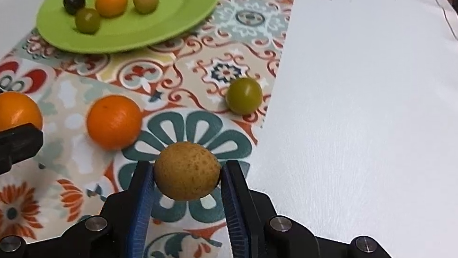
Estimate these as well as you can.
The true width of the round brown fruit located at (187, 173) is 2.6cm.
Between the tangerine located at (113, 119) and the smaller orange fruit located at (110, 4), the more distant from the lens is the smaller orange fruit.
